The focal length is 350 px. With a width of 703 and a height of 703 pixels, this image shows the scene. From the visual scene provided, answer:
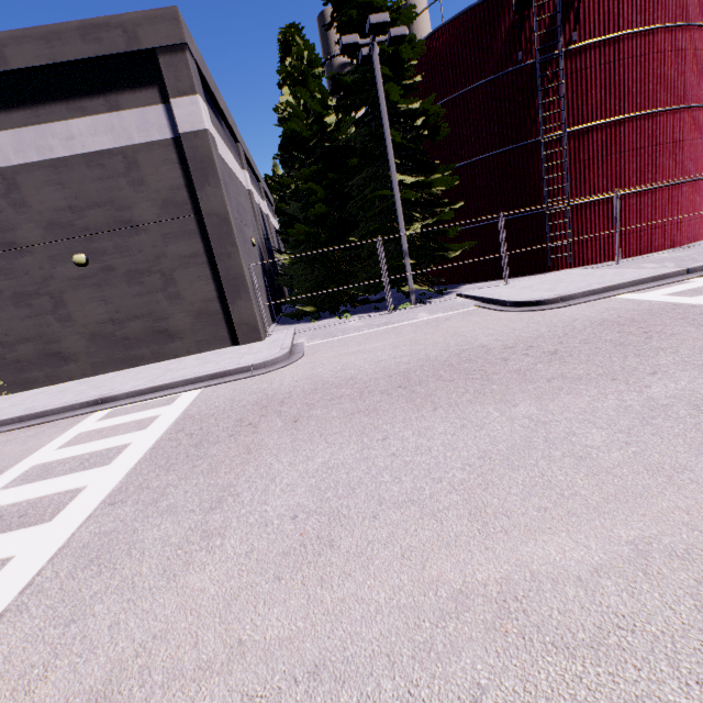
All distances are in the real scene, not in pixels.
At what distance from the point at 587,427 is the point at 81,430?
1000cm

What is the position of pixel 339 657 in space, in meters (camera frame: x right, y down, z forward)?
(-0.08, 2.04, 2.34)

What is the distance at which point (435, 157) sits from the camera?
1889 centimetres

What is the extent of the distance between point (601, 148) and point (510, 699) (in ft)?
66.6

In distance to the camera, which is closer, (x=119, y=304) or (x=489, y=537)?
(x=489, y=537)

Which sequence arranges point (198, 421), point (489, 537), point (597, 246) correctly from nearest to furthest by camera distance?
1. point (489, 537)
2. point (198, 421)
3. point (597, 246)

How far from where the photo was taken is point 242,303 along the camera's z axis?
1327 centimetres

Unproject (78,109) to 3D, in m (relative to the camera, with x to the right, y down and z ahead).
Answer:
(-8.95, -7.95, 11.53)

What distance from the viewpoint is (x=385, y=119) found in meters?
13.4

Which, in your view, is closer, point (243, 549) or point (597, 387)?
point (243, 549)

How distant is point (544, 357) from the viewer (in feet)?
22.4

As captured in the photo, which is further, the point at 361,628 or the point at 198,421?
the point at 198,421

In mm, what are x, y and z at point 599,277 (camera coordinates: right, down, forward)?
(8836, -2645, 12539)

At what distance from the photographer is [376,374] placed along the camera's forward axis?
7895 millimetres

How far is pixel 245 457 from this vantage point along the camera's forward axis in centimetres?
531

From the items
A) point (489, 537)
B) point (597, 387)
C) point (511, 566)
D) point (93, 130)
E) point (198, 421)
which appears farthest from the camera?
point (93, 130)

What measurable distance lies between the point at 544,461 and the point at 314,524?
256 centimetres

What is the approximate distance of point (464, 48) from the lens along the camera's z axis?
16375 millimetres

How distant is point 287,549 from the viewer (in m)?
3.35

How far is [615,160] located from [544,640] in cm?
2003

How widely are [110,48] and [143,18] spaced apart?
4.61 ft

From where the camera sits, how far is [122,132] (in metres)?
11.8

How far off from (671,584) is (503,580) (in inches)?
41.8
